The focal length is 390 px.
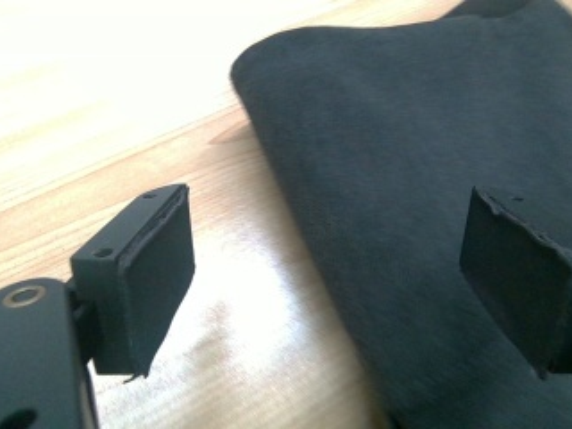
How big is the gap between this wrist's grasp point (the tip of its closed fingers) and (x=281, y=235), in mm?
48

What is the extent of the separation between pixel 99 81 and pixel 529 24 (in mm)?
232

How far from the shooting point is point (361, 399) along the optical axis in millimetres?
121

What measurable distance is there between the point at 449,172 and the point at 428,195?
0.02 metres

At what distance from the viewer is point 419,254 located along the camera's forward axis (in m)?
0.14

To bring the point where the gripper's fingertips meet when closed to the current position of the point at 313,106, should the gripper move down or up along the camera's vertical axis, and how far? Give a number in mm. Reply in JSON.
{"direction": "up", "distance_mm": 42}

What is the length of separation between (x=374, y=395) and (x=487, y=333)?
4.2 cm

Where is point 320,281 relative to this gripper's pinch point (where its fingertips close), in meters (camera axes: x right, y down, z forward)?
(0.003, 0.029, 0.033)

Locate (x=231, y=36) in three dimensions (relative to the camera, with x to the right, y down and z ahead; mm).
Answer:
(-28, -92, 202)

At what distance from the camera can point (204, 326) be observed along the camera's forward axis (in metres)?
0.14

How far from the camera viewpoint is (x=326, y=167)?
15.7 centimetres

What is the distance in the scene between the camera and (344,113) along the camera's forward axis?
168 millimetres

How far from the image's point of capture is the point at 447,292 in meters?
0.13

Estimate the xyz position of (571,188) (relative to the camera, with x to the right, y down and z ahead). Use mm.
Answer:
(129, -12, 169)

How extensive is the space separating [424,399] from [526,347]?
4.1 centimetres

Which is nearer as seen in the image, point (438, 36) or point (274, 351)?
point (274, 351)

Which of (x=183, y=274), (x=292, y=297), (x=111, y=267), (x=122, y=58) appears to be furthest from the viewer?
(x=122, y=58)

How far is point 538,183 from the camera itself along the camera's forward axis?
0.17m

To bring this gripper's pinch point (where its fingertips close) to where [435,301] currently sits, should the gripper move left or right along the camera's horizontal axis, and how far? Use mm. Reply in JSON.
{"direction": "right", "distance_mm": 41}

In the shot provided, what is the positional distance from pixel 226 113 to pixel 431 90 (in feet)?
0.33

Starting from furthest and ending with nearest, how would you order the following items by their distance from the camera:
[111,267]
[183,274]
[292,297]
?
1. [292,297]
2. [183,274]
3. [111,267]

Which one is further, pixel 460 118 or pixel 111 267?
pixel 460 118

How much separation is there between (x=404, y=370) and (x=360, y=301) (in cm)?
2.5

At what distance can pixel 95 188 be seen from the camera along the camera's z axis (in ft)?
0.52

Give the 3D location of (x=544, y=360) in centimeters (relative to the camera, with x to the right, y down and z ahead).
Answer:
(5.2, 3.0, 7.6)

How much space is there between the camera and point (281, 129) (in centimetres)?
16.1
